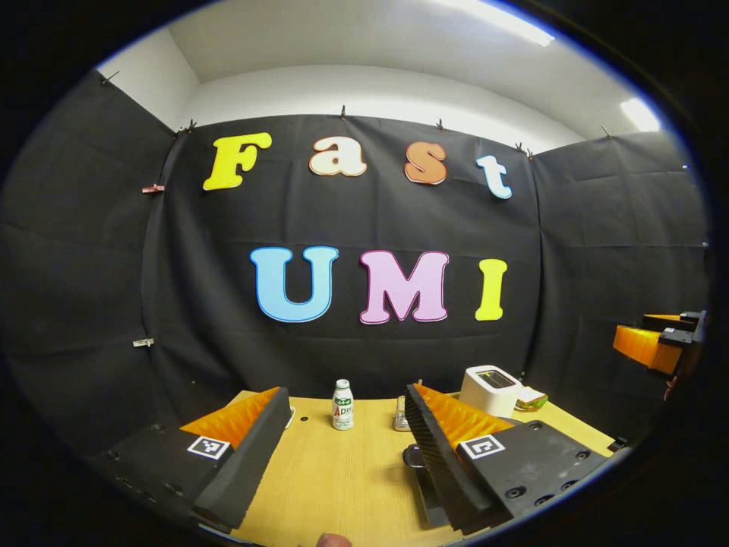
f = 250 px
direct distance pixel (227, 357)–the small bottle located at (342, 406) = 22 inches
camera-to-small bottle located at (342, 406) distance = 24 inches
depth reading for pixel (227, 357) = 32 inches
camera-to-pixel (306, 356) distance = 35 inches
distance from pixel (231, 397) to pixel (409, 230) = 44 inches
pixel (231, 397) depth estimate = 32 inches
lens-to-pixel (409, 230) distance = 37 inches
